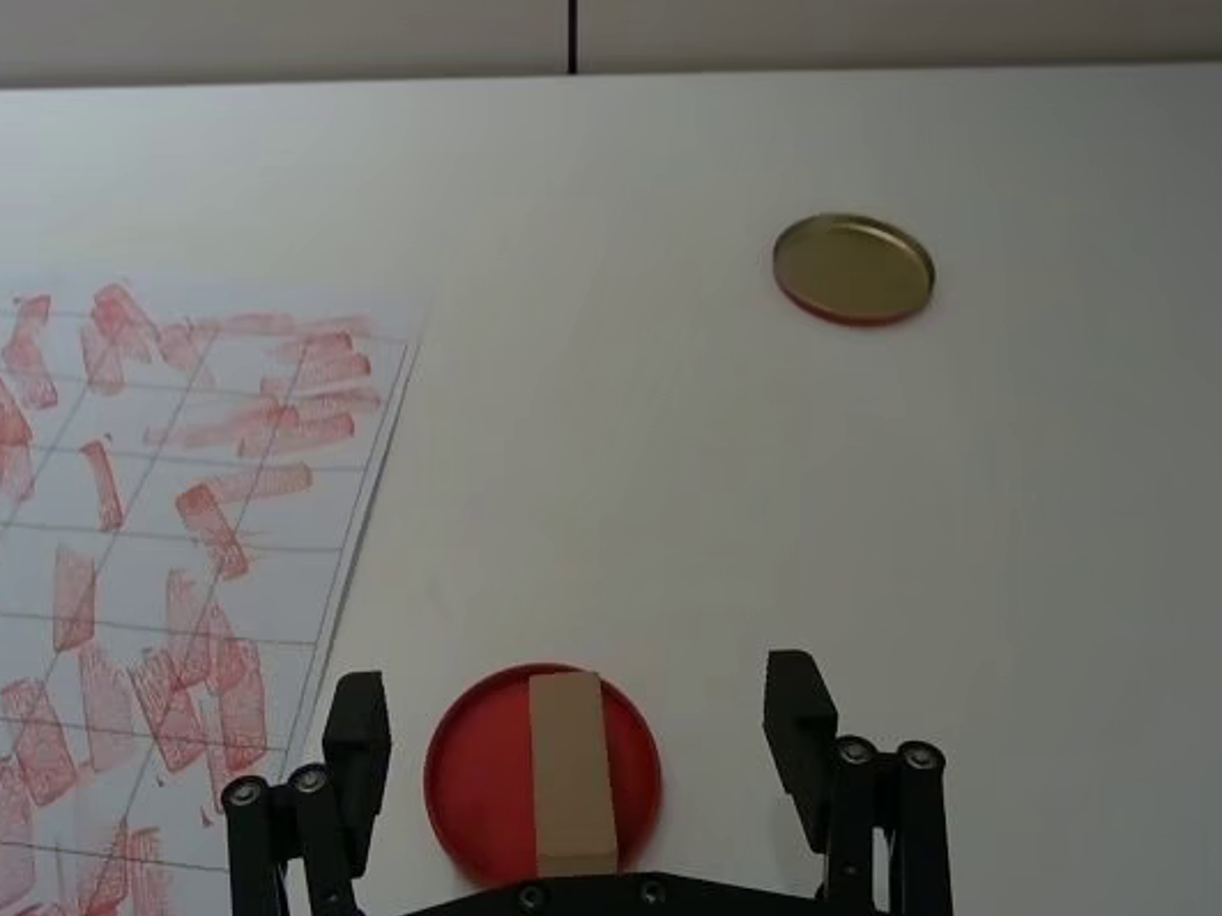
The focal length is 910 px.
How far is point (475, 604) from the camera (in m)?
0.279
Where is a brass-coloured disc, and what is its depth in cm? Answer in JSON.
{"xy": [854, 270], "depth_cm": 36.7}
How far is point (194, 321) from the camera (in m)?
0.358
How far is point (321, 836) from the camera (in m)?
0.136
